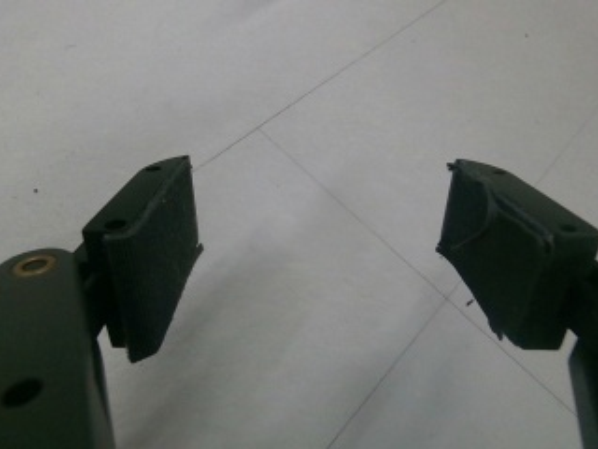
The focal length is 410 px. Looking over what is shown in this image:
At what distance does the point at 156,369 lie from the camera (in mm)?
113

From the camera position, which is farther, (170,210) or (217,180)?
(217,180)

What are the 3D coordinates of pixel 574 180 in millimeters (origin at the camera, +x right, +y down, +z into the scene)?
(115, -18, 169)

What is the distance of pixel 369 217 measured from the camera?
0.146 meters

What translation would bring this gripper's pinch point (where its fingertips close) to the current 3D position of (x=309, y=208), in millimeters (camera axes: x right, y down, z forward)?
(0, -1, 37)

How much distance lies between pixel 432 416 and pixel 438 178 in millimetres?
86

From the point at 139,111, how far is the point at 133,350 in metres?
0.102

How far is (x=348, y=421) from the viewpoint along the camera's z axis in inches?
4.53

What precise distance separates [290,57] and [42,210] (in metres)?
0.115

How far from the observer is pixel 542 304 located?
7.9 cm

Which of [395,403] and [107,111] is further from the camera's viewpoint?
[107,111]

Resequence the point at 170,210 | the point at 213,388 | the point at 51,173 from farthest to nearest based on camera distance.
the point at 51,173, the point at 213,388, the point at 170,210

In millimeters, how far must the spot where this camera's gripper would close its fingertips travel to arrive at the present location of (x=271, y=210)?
36

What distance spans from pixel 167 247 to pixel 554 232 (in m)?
0.077

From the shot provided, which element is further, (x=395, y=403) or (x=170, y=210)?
(x=395, y=403)

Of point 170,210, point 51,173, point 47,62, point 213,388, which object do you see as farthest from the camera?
point 47,62

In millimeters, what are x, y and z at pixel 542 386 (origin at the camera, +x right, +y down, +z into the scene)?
(77, 51, 128)

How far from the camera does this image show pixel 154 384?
112mm

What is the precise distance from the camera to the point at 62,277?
70 mm

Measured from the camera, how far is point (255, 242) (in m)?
0.135

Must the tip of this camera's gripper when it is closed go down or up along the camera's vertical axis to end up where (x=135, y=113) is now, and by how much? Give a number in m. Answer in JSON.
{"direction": "up", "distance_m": 0.037}

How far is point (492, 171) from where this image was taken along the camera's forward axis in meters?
0.098

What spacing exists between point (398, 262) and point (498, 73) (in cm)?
11.4

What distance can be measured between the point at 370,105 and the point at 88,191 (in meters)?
0.114

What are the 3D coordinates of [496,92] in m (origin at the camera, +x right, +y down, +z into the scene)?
(0.090, -0.060, 0.185)

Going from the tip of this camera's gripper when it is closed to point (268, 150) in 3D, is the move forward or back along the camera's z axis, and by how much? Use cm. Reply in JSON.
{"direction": "forward", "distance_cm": 4.5}

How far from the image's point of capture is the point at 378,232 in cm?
14.4
